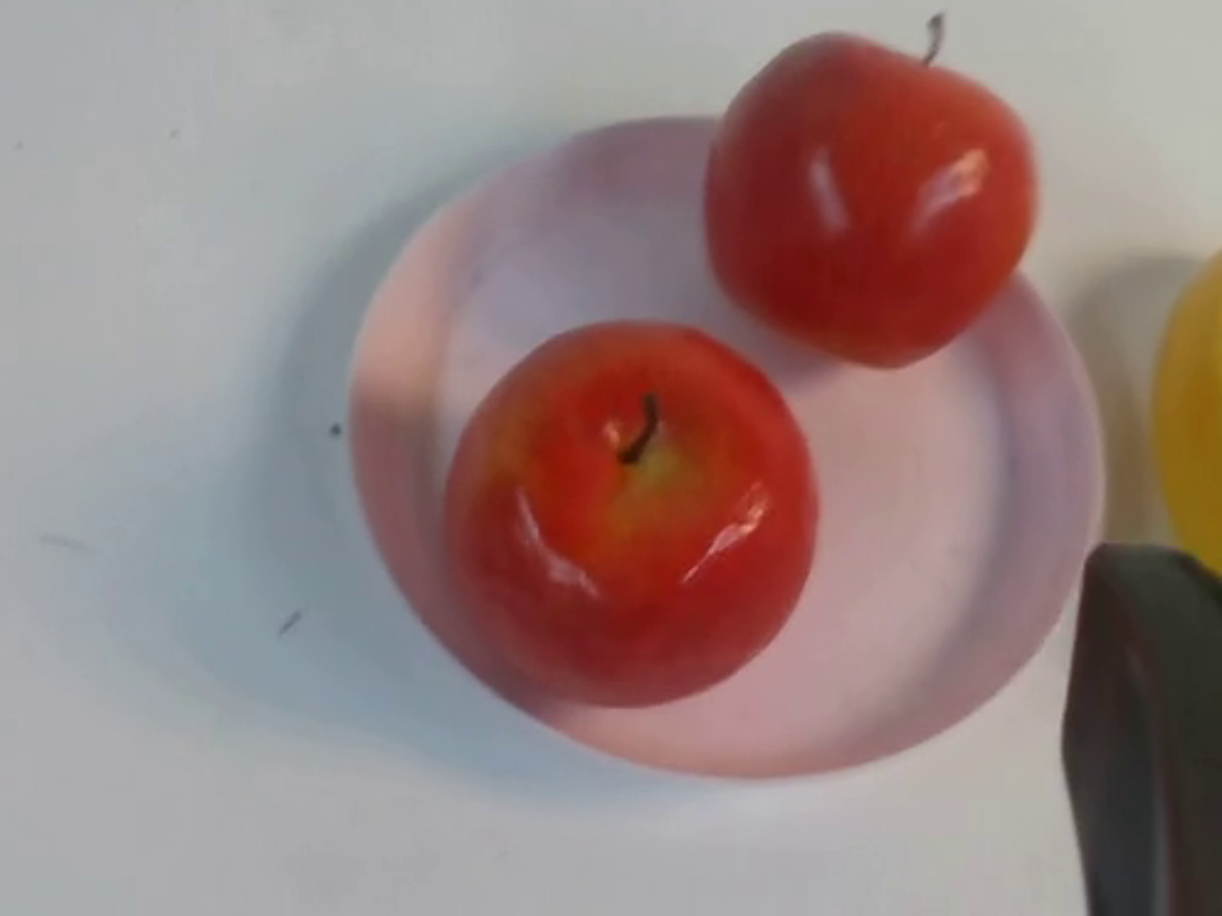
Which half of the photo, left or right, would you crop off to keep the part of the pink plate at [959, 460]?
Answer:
left
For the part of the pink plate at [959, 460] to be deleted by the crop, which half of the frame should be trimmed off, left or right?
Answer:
right
